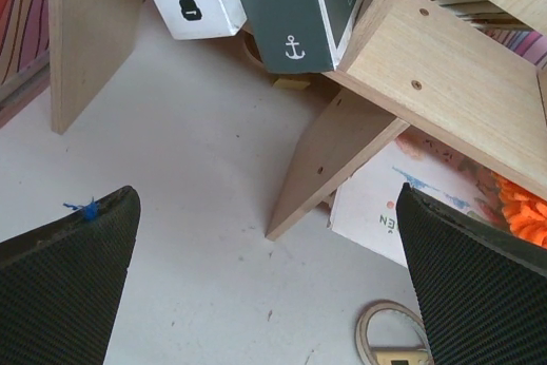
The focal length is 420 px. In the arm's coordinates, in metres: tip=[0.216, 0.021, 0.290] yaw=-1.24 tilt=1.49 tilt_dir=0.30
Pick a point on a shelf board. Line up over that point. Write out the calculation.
Shelf board: pixel (462, 72)
Where the gripper would land: (143, 335)
Gap right in the picture ≈ 0.175 m
Gap up in the picture ≈ 0.160 m
Picture right, in the arm's axes = (cos(yaw), sin(yaw)) = (cos(-1.24), sin(-1.24)) = (0.325, -0.946)
Picture up, in the arm's axes = (-sin(yaw), cos(yaw)) = (0.946, 0.325)
Move = gap right * picture right + gap up * picture up = 0.175 * (0.325, -0.946) + 0.160 * (0.946, 0.325) = (0.208, -0.114) m
Goal = tip + move = (0.216, 0.021) + (0.208, -0.114) = (0.424, -0.093) m
Distance to move = sqrt(0.208^2 + (-0.114)^2) = 0.237 m
Lined up before moving (within 0.02 m)? 0.237 >= 0.02, so no
